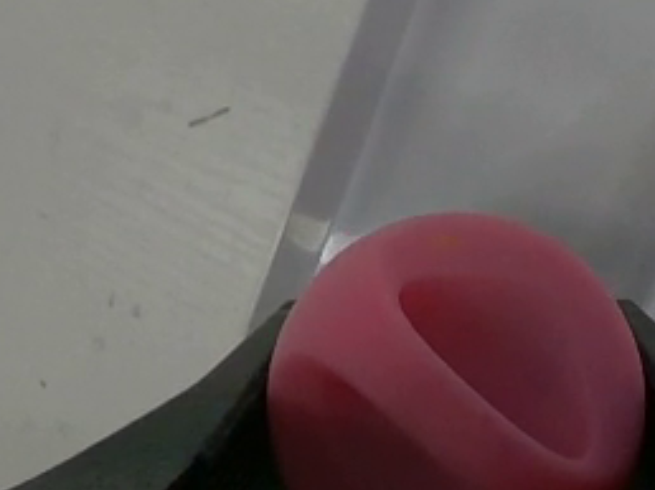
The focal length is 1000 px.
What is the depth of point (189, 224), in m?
0.265
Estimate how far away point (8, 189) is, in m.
0.276
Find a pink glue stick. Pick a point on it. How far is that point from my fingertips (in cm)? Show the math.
Where the fingertips would meet: at (462, 291), depth: about 14.9 cm
Pink glue stick: at (455, 404), depth: about 10.4 cm
Ahead = object depth - fingertip depth = 10.4 - 14.9 = -4.5 cm
Right of the fingertips: about 0.0 cm
Down from the fingertips: about 0.6 cm
Total distance = sqrt(ahead^2 + right^2 + down^2) = sqrt((-4.5)^2 + 0.0^2 + 0.6^2) = 4.5 cm
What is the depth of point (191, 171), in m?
0.262
